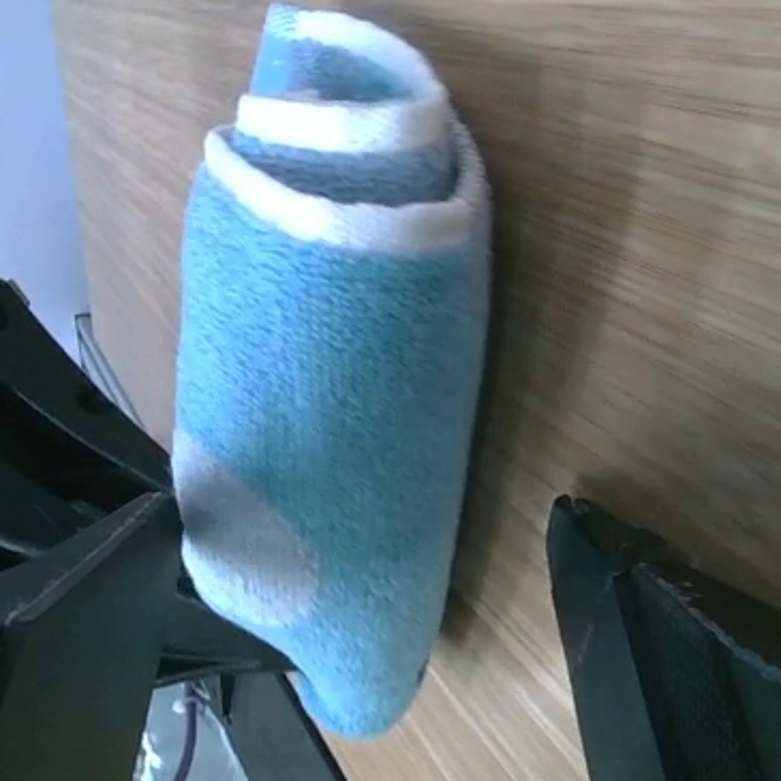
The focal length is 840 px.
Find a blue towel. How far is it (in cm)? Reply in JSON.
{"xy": [337, 242], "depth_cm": 12.5}
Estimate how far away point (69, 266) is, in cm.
69.6
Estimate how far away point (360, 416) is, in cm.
13.5
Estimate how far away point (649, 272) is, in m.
0.12
